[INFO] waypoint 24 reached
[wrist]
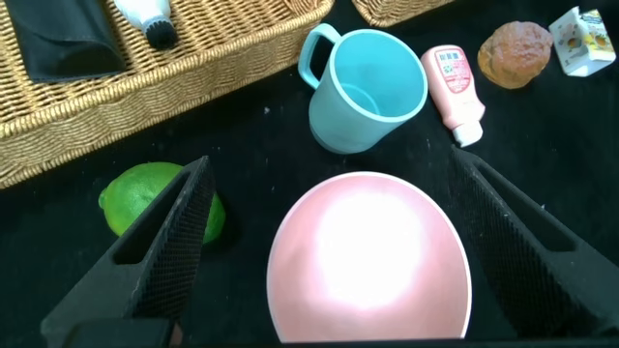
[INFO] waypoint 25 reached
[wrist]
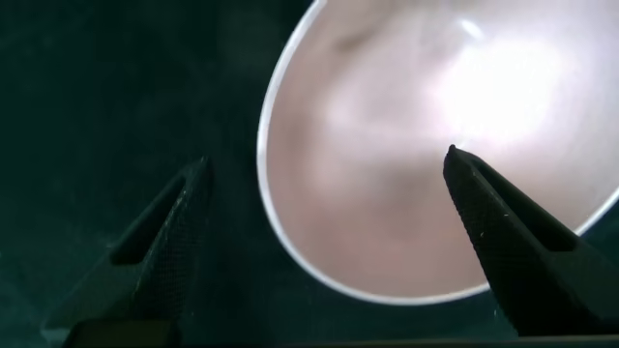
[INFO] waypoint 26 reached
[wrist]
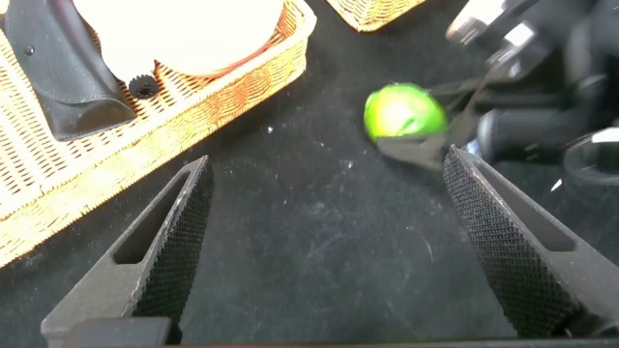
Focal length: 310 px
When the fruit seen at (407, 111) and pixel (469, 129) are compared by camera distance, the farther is the fruit seen at (407, 111).
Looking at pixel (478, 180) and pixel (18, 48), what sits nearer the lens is pixel (478, 180).
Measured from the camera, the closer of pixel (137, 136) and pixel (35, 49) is pixel (137, 136).
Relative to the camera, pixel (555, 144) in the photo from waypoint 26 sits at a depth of 20.7 cm.
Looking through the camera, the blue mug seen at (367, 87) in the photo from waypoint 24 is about 30.2 cm away.
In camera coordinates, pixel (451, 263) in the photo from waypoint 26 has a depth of 30.3 cm.
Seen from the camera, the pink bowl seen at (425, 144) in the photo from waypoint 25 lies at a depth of 17.8 cm.
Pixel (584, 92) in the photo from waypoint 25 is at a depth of 12.8 cm.
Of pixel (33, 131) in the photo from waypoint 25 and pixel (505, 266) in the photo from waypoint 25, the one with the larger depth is pixel (33, 131) in the photo from waypoint 25.
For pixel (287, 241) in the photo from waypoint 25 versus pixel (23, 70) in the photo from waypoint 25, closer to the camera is pixel (287, 241) in the photo from waypoint 25.
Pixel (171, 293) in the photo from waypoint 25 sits 8.9 cm from the camera.
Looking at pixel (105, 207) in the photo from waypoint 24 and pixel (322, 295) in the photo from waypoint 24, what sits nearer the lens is pixel (105, 207) in the photo from waypoint 24.
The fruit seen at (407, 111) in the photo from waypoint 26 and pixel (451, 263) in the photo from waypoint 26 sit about 15.4 cm from each other.
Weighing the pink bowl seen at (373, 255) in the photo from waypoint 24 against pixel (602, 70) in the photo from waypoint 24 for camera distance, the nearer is the pink bowl seen at (373, 255) in the photo from waypoint 24.
